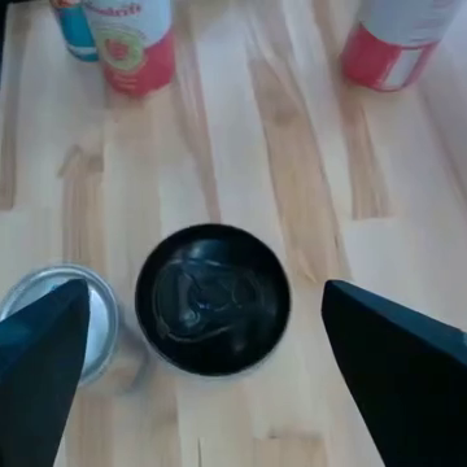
Seen from the camera, to align the gripper with the silver-topped can at (x=103, y=324), should I move the silver-topped can at (x=103, y=324) right or left?
[A] left
[B] right
Answer: B
Which way, right or left, is the correct direction to pan the camera to centre the silver-topped can at (x=103, y=324)?
[A] left
[B] right
Answer: A
